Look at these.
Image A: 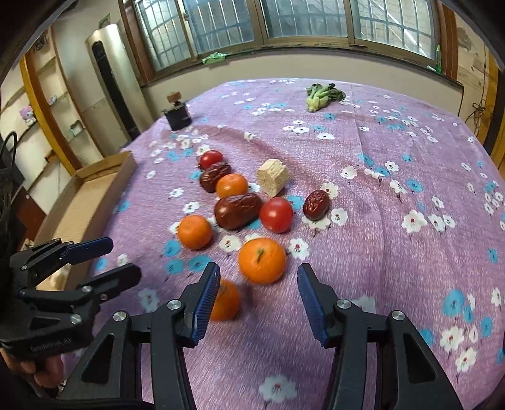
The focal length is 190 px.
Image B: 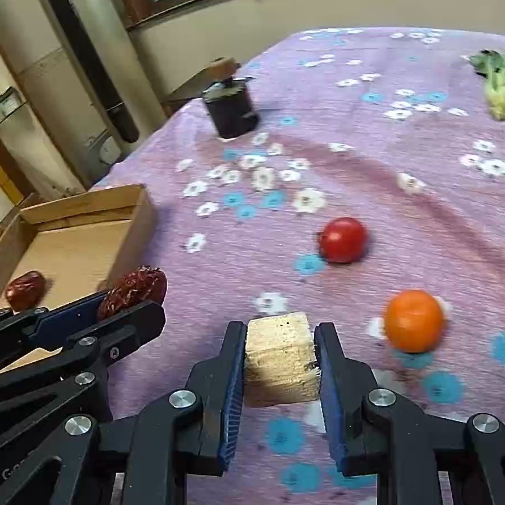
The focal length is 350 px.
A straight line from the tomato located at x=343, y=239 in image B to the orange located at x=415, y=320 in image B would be 0.07m long.
